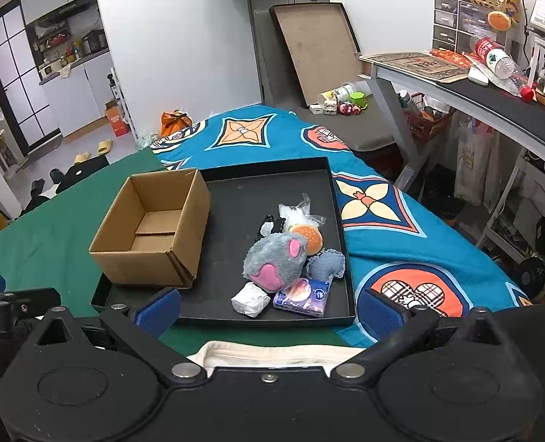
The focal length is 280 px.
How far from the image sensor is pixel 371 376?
54 millimetres

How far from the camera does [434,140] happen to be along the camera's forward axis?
744mm

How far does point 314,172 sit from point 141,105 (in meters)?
1.46

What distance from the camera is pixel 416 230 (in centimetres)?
43.7

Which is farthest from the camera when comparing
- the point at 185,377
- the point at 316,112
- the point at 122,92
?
the point at 122,92

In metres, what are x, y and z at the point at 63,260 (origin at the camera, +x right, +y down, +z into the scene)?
(-0.472, 0.088, 0.499)

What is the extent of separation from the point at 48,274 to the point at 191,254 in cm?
39.7

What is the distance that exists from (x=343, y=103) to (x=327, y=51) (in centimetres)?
25.6

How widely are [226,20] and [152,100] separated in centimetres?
69.9

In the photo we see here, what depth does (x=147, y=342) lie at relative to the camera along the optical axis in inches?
2.55

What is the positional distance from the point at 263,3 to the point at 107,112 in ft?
4.81

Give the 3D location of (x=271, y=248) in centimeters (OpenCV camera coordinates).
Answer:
(-0.1, 3.6, 35.7)

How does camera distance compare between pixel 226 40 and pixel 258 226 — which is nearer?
pixel 258 226

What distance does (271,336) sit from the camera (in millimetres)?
346

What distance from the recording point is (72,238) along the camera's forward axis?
549mm

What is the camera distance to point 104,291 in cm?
40.2

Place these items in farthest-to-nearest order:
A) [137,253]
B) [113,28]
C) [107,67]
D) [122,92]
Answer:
[107,67] > [122,92] > [113,28] > [137,253]

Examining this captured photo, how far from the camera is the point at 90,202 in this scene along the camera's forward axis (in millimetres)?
640

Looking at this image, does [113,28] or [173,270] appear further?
[113,28]

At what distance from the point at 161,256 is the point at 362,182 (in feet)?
1.30

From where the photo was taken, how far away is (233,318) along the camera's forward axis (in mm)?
371

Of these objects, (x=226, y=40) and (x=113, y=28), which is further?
(x=226, y=40)

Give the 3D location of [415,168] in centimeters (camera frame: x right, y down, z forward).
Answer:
(45.2, -16.5, 79.2)
